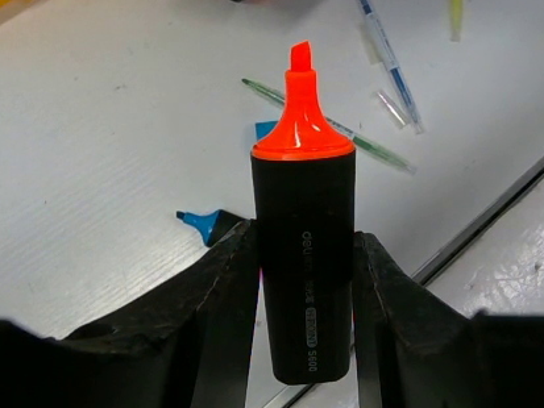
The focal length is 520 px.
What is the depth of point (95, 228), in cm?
35.2
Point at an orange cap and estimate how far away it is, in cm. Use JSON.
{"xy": [302, 136], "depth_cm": 12.7}
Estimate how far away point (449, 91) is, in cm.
40.8
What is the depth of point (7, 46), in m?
0.365
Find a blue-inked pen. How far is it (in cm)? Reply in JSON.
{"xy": [372, 21], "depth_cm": 40.8}
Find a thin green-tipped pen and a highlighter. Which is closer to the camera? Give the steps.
Thin green-tipped pen: pixel (377, 150), depth ≈ 39.1 cm
Highlighter: pixel (304, 162), depth ≈ 12.5 cm
Depths: 12.5 < 39.1
Answer: highlighter
